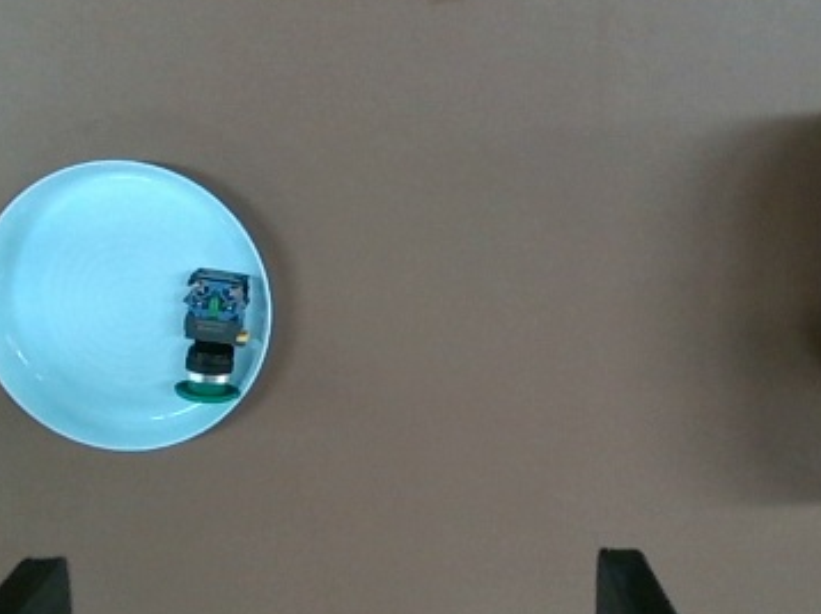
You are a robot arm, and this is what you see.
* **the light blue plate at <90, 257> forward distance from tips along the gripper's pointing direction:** 0.39m
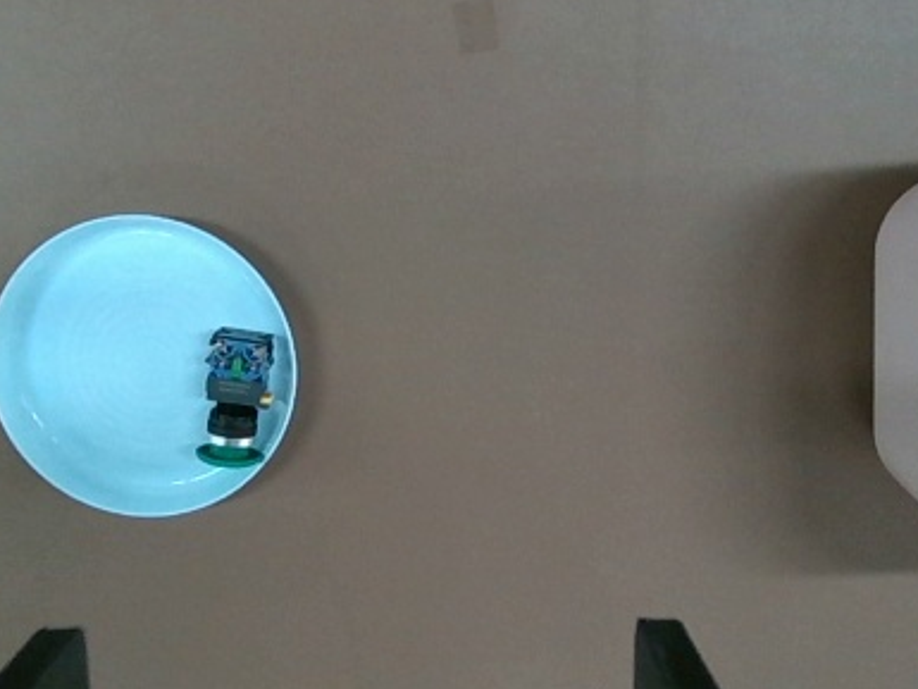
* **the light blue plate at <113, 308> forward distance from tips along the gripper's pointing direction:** 0.39m
